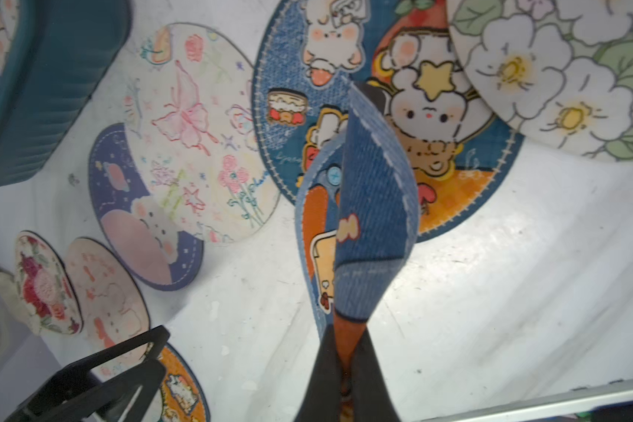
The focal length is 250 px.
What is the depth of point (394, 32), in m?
0.152
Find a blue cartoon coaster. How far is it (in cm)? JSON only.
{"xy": [158, 252], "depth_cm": 28.8}
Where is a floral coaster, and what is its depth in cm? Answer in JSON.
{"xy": [581, 56], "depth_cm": 12.6}
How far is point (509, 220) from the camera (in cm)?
15.5
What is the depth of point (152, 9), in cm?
21.3
